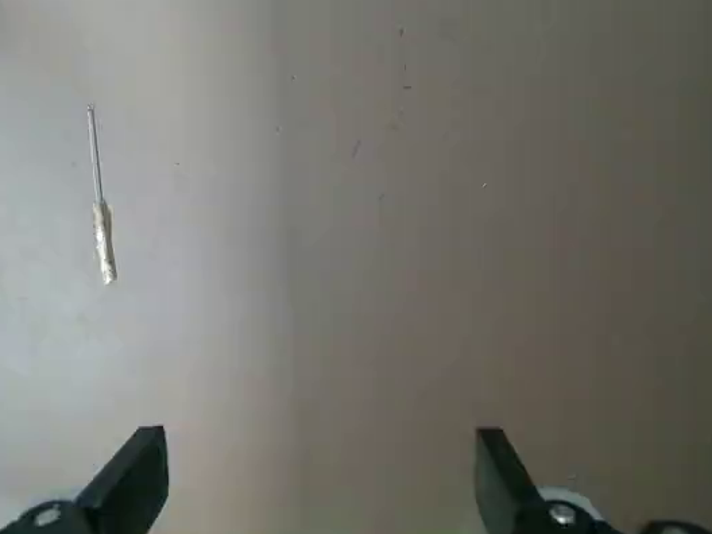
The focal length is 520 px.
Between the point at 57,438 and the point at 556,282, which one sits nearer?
the point at 556,282

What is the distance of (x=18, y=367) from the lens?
619 millimetres

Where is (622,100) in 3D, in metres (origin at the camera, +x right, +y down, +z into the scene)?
(0.281, -0.176, 0.544)

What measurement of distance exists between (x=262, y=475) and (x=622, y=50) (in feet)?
2.064

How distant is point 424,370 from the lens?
612 millimetres

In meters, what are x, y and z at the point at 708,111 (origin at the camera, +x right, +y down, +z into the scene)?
(0.373, -0.165, 0.545)

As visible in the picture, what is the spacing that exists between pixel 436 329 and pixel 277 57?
345 mm

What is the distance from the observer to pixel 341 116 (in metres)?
0.552

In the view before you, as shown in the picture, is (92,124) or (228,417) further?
(228,417)

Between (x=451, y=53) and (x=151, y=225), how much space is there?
37.4 cm

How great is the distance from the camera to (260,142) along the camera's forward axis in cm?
55.8

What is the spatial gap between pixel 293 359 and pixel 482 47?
15.74 inches

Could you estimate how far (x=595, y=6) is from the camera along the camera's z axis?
0.524 meters

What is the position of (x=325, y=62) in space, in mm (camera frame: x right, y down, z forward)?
(-32, -214, 540)

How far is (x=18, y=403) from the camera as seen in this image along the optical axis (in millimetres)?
629

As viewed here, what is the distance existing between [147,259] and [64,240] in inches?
3.82

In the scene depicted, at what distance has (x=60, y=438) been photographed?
2.095 ft

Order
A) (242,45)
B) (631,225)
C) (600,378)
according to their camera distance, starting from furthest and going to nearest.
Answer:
(600,378) → (631,225) → (242,45)

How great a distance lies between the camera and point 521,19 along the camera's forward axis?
52.8 cm

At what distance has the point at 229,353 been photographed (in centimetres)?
61.1

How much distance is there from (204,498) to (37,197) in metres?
0.408

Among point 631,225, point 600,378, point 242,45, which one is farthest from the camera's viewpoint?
point 600,378

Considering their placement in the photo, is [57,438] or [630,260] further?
[57,438]
